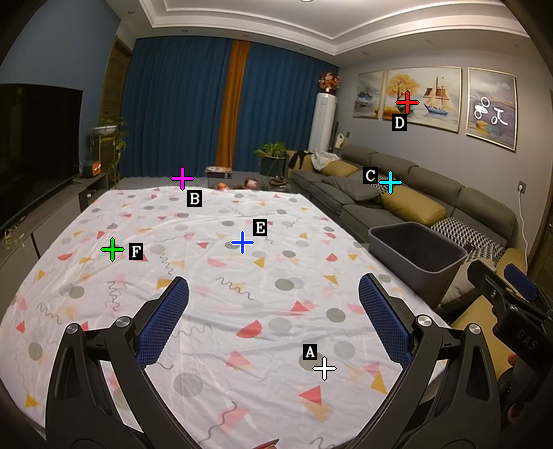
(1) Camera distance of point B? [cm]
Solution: Roughly 308.3 centimeters from the viewpoint.
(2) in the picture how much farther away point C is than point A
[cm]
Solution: Roughly 174.7 centimeters.
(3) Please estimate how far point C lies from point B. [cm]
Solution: Somewhere around 290.8 centimeters.
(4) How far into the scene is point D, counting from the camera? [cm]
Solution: Roughly 192.8 centimeters from the viewpoint.
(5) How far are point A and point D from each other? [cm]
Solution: About 285.9 centimeters.
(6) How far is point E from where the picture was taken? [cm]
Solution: 44.6 centimeters.
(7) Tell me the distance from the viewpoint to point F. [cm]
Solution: It's about 32.7 centimeters away.
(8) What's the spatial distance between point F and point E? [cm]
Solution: They're about 28.1 centimeters apart.
